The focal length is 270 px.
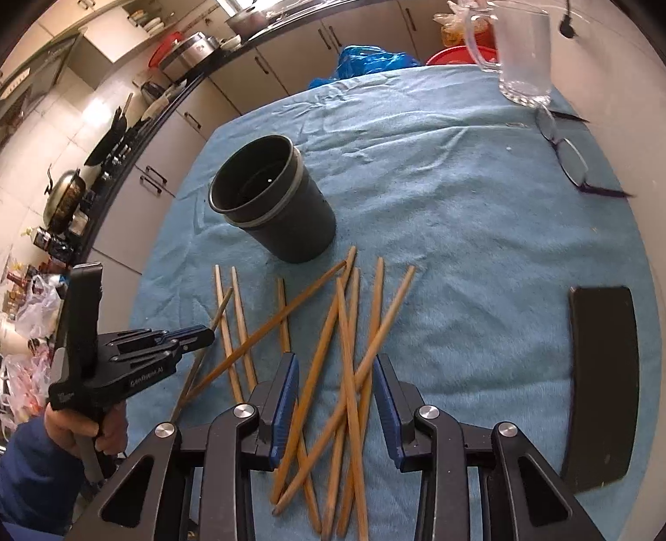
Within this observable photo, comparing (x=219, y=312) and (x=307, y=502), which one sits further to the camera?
(x=219, y=312)

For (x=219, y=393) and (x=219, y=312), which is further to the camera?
(x=219, y=312)

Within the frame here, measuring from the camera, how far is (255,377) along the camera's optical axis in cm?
22.6

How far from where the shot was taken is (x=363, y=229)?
0.250 m

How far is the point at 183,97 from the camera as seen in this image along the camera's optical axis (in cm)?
100.5

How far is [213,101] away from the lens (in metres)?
1.196

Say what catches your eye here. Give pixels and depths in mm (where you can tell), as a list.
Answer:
- flat black slab [601,382]
- holder [272,193]: 179 mm
- glass mug [522,45]

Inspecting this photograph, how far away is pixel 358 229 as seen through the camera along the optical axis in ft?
0.828

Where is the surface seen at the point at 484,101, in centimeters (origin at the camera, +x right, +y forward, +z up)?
(20.2, 26.6, 23.4)

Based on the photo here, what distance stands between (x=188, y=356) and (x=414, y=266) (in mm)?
263

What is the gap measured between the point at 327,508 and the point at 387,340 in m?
0.143

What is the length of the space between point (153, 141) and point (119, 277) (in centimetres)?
61.1

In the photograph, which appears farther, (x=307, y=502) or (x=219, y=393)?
(x=219, y=393)

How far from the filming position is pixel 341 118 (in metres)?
0.349

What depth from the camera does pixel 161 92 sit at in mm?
1171

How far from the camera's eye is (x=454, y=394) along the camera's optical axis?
0.524 ft

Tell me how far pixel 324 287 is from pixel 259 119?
40.9 centimetres

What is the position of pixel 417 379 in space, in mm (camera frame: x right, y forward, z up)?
(61, 176, -78)
